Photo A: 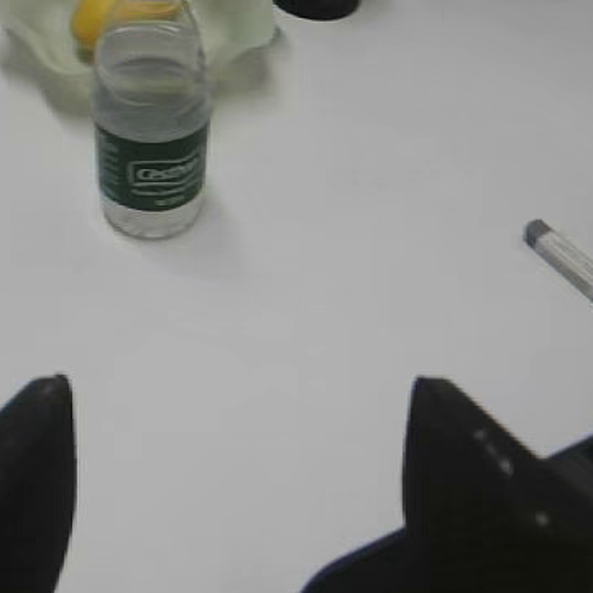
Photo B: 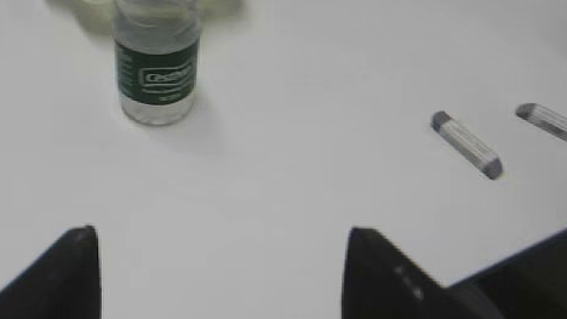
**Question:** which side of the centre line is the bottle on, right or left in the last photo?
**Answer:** left

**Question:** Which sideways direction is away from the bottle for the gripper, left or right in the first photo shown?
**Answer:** right

